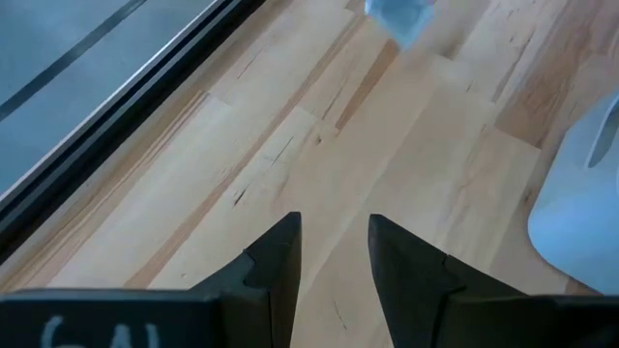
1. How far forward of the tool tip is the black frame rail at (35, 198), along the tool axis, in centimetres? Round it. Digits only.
10
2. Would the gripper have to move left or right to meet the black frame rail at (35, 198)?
left
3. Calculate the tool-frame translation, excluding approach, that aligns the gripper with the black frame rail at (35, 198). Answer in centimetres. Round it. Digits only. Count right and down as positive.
-20, 3
